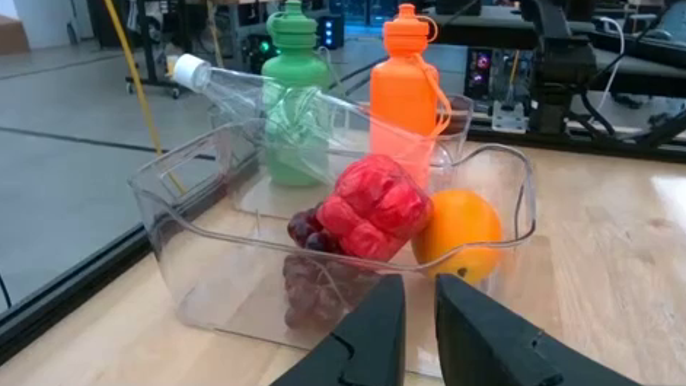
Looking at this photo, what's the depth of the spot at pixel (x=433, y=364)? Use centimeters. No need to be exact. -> 30 centimeters
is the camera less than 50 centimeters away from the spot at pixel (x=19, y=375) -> yes
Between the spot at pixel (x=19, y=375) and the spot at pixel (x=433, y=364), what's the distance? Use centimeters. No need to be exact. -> 26 centimeters
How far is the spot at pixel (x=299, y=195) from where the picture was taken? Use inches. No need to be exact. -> 21 inches
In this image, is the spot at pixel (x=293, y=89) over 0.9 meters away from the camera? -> no
